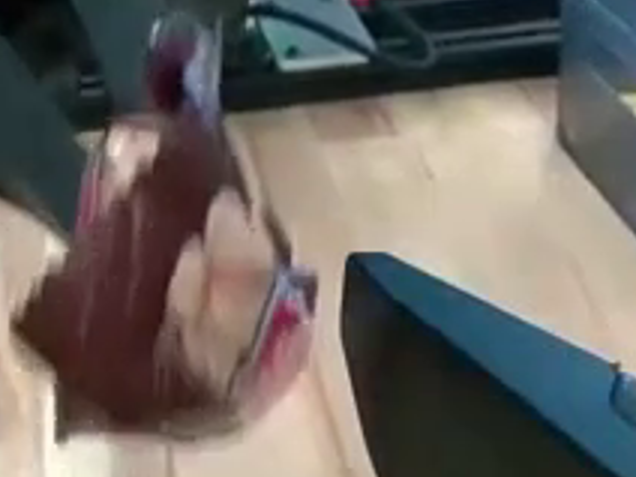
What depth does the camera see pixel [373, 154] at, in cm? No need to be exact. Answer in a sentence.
Pixel [373, 154] sits 47 cm from the camera.
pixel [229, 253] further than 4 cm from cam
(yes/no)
yes
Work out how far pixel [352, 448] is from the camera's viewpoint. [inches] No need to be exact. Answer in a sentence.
Pixel [352, 448] lies at roughly 13 in from the camera.
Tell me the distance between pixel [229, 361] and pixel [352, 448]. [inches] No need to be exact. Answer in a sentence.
A straight line from pixel [229, 361] to pixel [352, 448] would be 10 in long.
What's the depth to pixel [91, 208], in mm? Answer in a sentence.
The distance between the lens and pixel [91, 208] is 91 mm.
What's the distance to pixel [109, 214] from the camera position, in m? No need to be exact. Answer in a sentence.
From where the picture was taken, pixel [109, 214] is about 0.09 m away.
